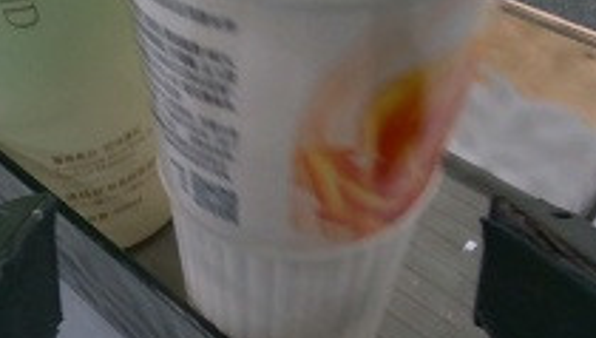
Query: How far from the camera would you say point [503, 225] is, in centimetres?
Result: roughly 9.5 cm
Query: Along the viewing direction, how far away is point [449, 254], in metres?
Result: roughly 0.243 m
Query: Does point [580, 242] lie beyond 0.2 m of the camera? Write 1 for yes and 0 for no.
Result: 0
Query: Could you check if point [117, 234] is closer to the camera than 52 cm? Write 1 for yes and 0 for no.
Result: 1
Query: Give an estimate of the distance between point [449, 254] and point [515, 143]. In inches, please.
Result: roughly 2.0 in
